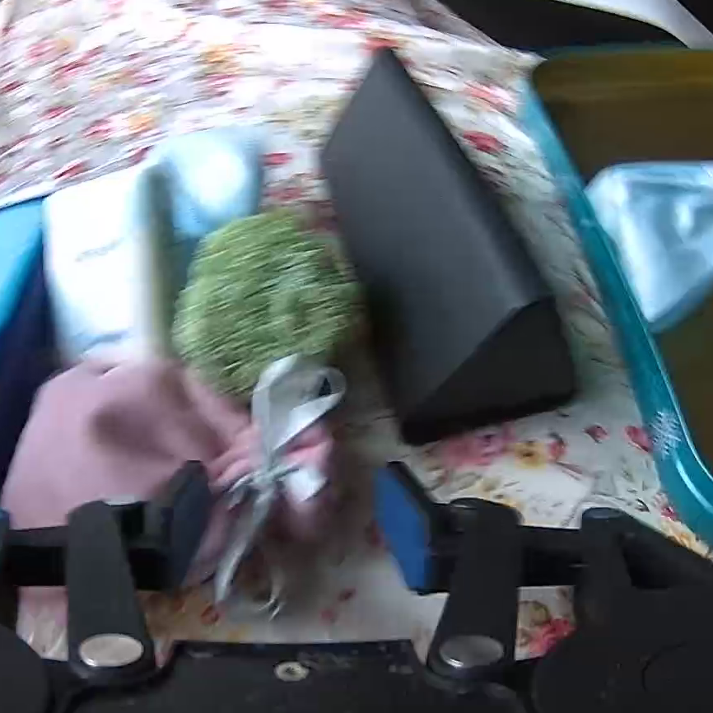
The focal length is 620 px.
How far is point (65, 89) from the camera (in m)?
0.460
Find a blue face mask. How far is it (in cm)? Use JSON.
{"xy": [674, 222], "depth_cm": 20.4}
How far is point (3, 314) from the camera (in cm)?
20.3
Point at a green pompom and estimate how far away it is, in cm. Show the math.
Position in the image: (267, 293)
Edge pixels: (180, 357), (331, 253)
Span in pixels = sqrt((331 - 180)**2 + (357 - 253)**2) = 183 px
True span ~ 5.9 cm
Depth = focal length * true span / span in pixels = 620 * 5.9 / 183 = 20.0 cm
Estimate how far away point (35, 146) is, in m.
0.406
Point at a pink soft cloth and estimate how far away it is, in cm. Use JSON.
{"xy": [107, 431], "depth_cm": 16.6}
